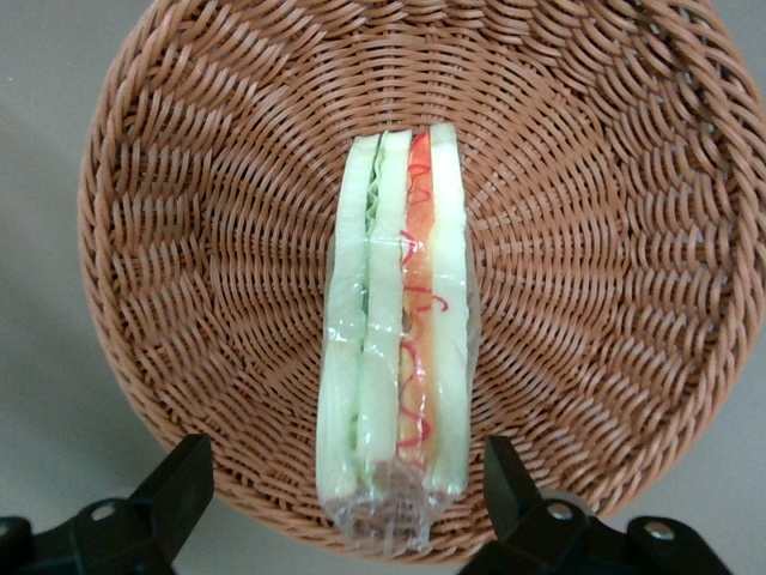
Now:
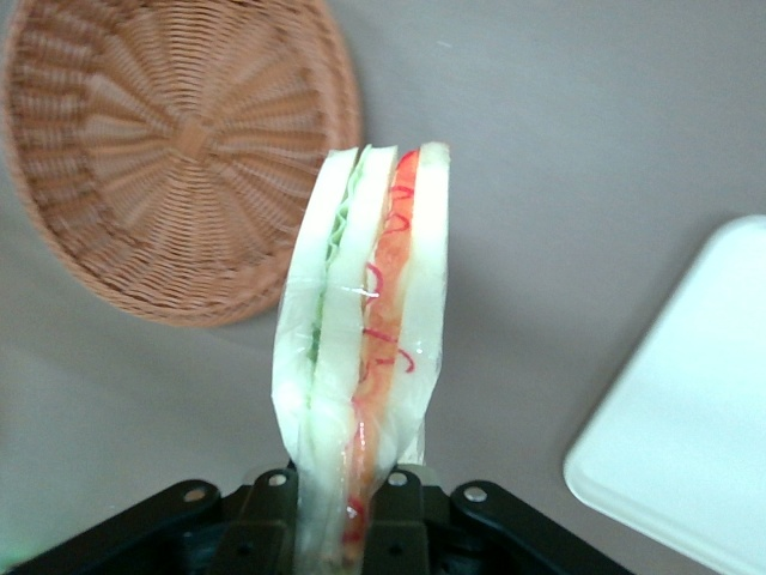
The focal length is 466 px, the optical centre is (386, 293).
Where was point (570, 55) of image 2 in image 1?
out of view
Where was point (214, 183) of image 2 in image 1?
hidden
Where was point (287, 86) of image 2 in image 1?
[589, 244]
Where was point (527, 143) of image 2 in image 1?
out of view
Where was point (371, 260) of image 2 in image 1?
moved
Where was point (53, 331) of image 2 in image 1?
[42, 418]
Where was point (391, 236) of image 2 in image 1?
moved
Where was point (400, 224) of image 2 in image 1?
moved
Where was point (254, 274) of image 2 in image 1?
hidden
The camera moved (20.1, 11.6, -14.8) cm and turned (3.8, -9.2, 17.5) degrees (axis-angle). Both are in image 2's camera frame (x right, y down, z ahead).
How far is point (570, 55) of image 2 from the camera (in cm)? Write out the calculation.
In image 1: out of view, so can't triangulate
Depth: about 33.1 cm
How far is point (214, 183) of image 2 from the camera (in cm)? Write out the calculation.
In image 1: hidden, so can't triangulate
Depth: about 38.6 cm
